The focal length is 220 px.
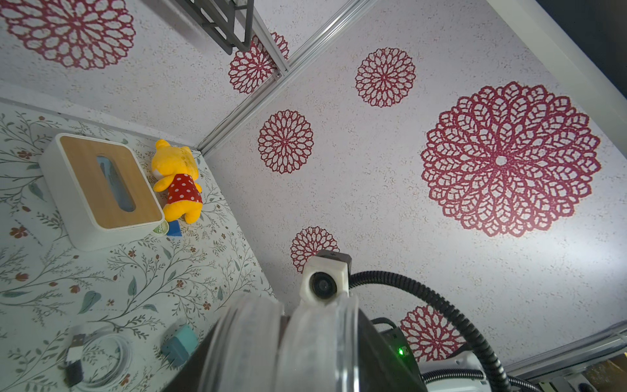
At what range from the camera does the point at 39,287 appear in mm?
280

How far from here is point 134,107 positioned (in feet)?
1.818

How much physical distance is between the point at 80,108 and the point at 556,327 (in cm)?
126.6

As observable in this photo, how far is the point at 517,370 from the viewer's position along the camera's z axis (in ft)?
1.954

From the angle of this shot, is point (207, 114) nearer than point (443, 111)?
No

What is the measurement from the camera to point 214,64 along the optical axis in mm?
581

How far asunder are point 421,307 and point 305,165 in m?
0.553

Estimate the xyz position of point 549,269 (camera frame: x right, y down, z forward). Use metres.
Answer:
(0.661, 0.185, 0.576)

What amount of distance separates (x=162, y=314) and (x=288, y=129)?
59.7cm

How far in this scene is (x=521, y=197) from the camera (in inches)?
23.10

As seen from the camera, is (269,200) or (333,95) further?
(269,200)

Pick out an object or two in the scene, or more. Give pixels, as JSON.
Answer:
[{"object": "coiled cable", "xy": [101, 352]}]

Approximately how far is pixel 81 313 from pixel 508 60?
102.8 centimetres

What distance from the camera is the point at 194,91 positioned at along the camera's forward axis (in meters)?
0.620

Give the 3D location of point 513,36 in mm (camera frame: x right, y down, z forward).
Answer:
(569, -389, 578)

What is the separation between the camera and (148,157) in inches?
22.47

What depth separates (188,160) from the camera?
583mm

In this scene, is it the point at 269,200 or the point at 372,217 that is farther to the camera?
the point at 269,200
